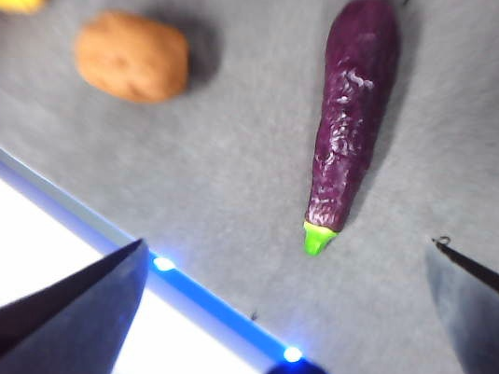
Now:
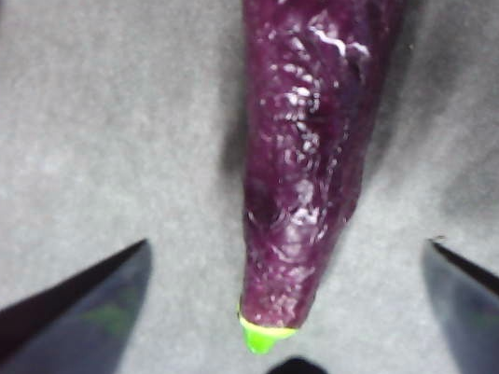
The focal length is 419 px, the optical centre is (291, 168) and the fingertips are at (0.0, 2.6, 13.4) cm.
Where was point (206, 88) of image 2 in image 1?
[305, 108]
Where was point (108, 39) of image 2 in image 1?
[264, 84]
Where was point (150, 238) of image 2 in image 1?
[263, 186]
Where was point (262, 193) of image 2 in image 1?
[323, 146]
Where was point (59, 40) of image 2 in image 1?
[242, 83]
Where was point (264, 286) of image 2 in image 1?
[319, 198]
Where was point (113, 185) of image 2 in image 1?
[251, 155]
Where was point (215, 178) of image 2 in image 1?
[302, 156]
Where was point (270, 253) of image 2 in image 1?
[324, 176]
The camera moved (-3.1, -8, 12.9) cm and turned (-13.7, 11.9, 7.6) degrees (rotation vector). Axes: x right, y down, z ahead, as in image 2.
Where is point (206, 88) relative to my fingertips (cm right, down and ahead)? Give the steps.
Same point in image 1: (305, 108)
Lens distortion: small
With the camera's turn undone = (305, 108) rotated by (13.7, -11.9, -7.6) degrees = (199, 2)
Disparity in y = 2 - 88 = -86 px
Pixels from centre = 2 - 168 = -166 px
Depth = (focal length * move down - pixels from centre * move ahead) / disparity = (419 * (-8) - (-166) * 12.9) / (-86) = (-3352 - (-2141.4)) / (-86) = -1210.6 / (-86) = 14.1 cm
Right of the camera = (x - centre x) * depth / focal length = (206 - 291) * 14.1 / 419 = -2.9 cm
Down from the camera = (y - centre y) * depth / focal length = (88 - 168) * 14.1 / 419 = -2.7 cm
From the fingertips = (right, down, depth) - fingertips = (-2.9, -2.7, 14.1) - (0.0, 2.6, 13.4) = (-2.9, -5.3, 0.7) cm
Between the fingers? no
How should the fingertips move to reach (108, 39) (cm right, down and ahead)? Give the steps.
Same point in image 1: (264, 84)
Lens distortion: small
With the camera's turn undone = (264, 84) rotated by (13.7, -11.9, -7.6) degrees = (148, -22)
Disparity in y = -22 - 39 = -61 px
Pixels from centre = -22 - 168 = -190 px
Depth = (focal length * move down - pixels from centre * move ahead) / disparity = (419 * (-8) - (-190) * 12.9) / (-61) = (-3352 - (-2451)) / (-61) = -901 / (-61) = 14.8 cm
Right of the camera = (x - centre x) * depth / focal length = (108 - 291) * 14.8 / 419 = -6.5 cm
Down from the camera = (y - centre y) * depth / focal length = (39 - 168) * 14.8 / 419 = -4.6 cm
From the fingertips = (right, down, depth) - fingertips = (-6.5, -4.6, 14.8) - (0.0, 2.6, 13.4) = (-6.5, -7.2, 1.4) cm
Between the fingers? no
